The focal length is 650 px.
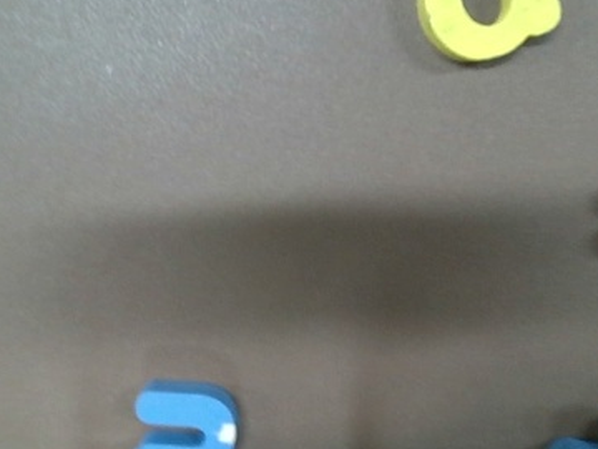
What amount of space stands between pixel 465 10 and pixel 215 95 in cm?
5.6

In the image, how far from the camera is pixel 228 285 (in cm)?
14.9

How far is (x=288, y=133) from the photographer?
0.144m

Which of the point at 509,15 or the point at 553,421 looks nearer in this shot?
the point at 509,15

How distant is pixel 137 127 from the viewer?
143mm

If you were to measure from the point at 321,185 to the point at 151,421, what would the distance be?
2.66 inches

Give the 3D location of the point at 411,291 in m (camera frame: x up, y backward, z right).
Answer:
(-0.016, -0.150, 0.026)

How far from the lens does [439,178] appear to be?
0.147 m

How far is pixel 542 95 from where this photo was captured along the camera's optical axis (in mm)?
144

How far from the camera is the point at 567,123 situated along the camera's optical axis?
0.478 ft

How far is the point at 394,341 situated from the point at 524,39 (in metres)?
0.071

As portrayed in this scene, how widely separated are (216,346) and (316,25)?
0.076 meters

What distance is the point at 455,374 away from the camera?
154mm

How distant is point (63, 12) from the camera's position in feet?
0.456

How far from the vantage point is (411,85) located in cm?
14.3

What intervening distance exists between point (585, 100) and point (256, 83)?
7.1 cm

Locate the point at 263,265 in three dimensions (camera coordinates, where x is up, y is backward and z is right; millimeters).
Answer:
(-10, -149, -8)

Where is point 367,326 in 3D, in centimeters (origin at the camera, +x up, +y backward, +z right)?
(-2.4, -15.1, 1.6)

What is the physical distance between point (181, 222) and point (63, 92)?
0.127ft
